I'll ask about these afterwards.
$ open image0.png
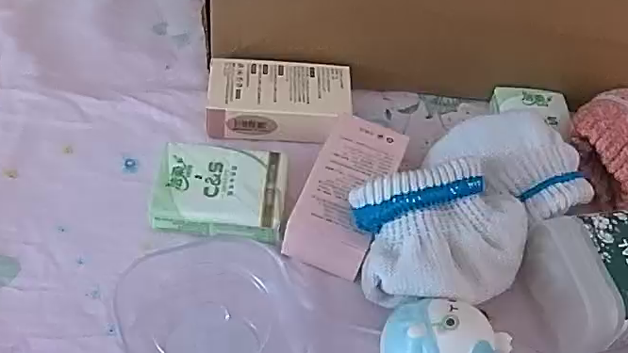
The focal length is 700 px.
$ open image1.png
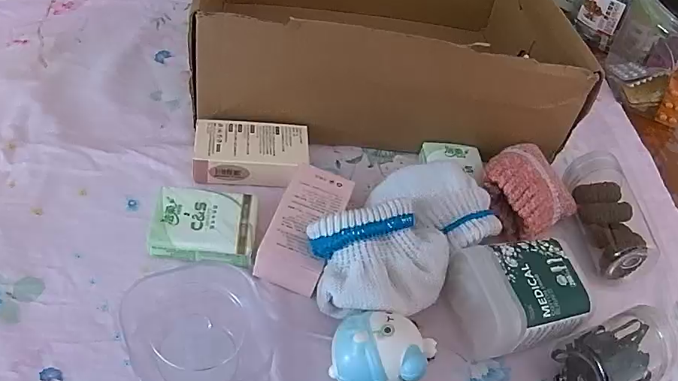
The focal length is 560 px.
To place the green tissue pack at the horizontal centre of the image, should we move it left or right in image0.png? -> right
